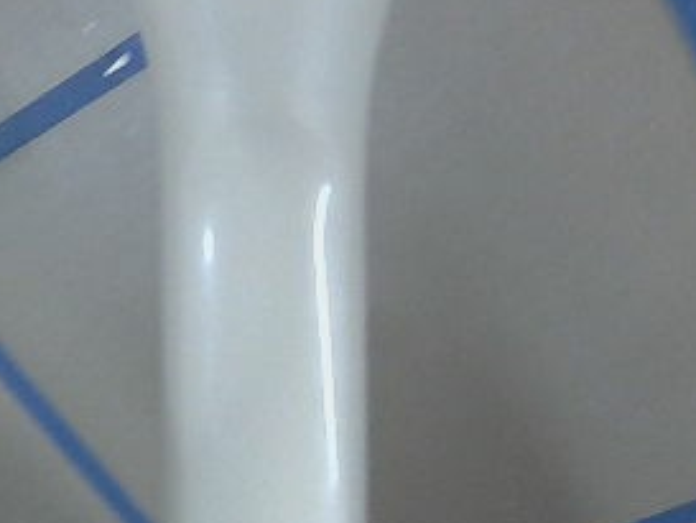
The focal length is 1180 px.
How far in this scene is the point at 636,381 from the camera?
15.64 inches

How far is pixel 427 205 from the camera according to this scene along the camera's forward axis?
365 mm

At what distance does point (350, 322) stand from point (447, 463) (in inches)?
11.55

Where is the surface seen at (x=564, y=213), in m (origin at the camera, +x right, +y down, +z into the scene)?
(0.063, -0.014, 0.366)

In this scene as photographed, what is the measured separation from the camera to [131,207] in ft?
1.20

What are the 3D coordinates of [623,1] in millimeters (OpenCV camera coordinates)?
(73, -70, 334)

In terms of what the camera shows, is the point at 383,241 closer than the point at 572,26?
No

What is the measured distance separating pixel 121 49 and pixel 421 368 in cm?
14.3

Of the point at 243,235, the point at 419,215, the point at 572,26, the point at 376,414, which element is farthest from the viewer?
the point at 376,414

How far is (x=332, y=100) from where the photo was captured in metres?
0.13

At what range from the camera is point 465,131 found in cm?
35.3

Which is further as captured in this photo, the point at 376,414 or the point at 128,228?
the point at 376,414

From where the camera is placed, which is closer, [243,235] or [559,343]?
[243,235]

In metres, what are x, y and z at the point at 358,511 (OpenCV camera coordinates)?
(0.001, 0.028, 0.133)

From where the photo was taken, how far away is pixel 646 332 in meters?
0.39

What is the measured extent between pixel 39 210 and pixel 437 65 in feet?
0.42

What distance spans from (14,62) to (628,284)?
19.8 centimetres

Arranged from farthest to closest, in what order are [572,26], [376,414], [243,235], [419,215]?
1. [376,414]
2. [419,215]
3. [572,26]
4. [243,235]

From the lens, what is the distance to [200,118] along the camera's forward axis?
12.6 cm

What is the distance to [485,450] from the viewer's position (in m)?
0.41

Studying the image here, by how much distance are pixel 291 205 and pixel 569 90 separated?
0.23 m

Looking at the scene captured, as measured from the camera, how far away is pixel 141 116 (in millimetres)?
349

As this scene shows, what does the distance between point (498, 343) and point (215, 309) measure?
0.27m
